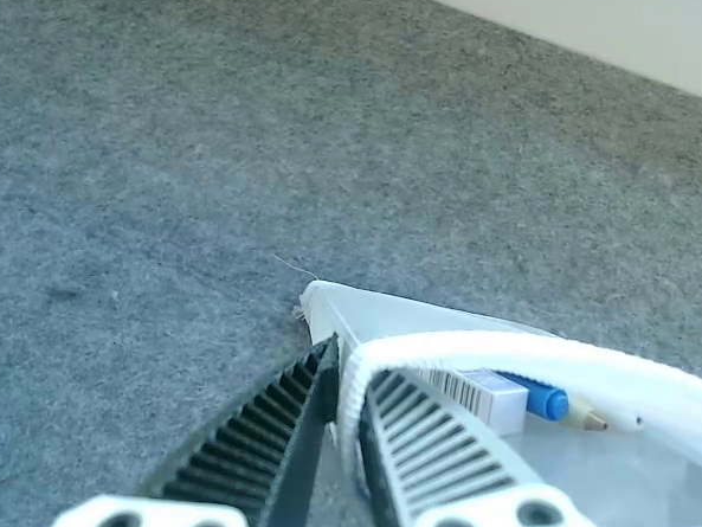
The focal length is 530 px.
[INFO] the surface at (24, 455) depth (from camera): 26.6 cm
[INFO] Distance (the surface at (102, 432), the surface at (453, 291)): 21.2 cm
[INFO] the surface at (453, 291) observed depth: 33.6 cm
